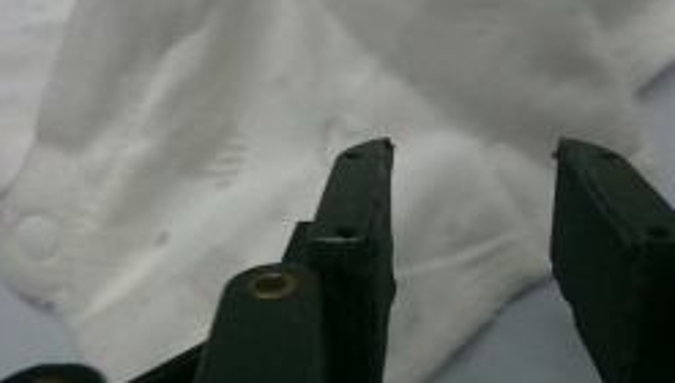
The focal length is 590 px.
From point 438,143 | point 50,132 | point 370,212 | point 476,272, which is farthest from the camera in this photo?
point 50,132

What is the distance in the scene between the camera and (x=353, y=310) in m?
0.076

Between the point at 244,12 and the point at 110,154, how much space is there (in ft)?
0.151

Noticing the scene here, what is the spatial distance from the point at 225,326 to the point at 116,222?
73mm

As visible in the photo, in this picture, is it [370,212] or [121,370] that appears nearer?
[370,212]

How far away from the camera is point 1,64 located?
172 mm

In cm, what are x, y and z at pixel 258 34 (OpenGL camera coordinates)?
(-1.9, 3.8, -14.5)

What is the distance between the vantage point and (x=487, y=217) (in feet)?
0.359

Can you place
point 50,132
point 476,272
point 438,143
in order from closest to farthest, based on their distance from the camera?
point 476,272 < point 438,143 < point 50,132

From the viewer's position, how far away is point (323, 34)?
0.471ft

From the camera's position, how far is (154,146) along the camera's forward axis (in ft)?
0.444

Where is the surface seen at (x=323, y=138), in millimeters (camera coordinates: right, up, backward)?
(-3, 12, -132)

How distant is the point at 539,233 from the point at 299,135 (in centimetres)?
5.6

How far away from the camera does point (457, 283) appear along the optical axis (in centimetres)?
10.5

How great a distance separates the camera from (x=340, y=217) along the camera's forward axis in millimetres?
80

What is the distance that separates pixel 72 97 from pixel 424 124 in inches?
3.43

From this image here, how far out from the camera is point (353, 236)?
0.076 m

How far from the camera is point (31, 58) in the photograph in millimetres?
171

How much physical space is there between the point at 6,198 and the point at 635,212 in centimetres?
13.9

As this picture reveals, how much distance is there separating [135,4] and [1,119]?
50 millimetres

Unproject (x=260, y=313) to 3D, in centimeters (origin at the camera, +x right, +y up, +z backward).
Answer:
(-0.8, -1.3, -6.7)

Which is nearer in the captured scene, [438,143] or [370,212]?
[370,212]
